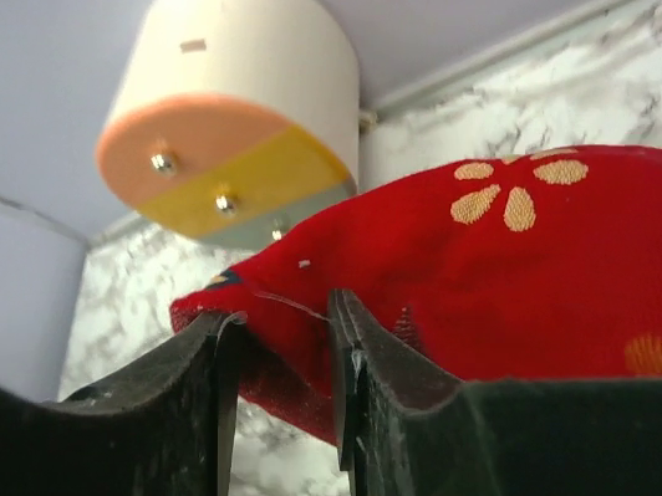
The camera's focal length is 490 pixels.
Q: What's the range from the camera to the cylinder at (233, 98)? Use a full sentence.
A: Relative to the camera, the cylinder at (233, 98) sits at a depth of 35.5 cm.
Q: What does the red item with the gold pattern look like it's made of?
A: Woven fabric
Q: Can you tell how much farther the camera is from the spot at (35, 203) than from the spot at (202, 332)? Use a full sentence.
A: How much farther the spot at (35, 203) is than the spot at (202, 332) from the camera: 72.6 cm.
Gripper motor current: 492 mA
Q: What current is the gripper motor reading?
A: 492 mA
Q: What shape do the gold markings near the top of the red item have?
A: Flower petals
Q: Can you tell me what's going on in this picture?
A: A dark two-fingered gripper is at a piece of red fabric with gold petal shapes, with a pale rounded object with a striped face behind it on a marble-patterned surface.
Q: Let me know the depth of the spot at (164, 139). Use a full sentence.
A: Along the camera's viewing axis, the spot at (164, 139) is 38.9 cm out.
